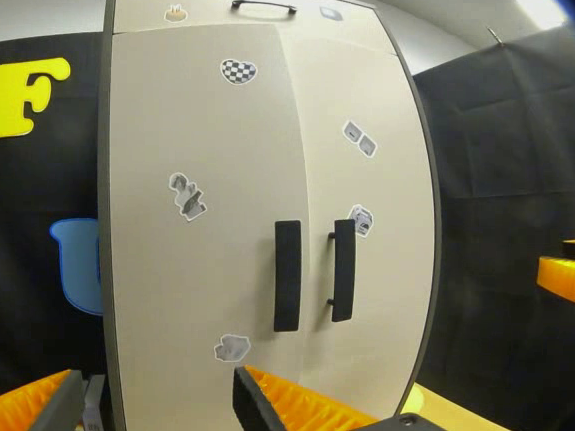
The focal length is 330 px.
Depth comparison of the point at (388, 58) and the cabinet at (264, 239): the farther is the point at (388, 58).
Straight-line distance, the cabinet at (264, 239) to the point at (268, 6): 0.478 m.
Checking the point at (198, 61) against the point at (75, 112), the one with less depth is the point at (198, 61).
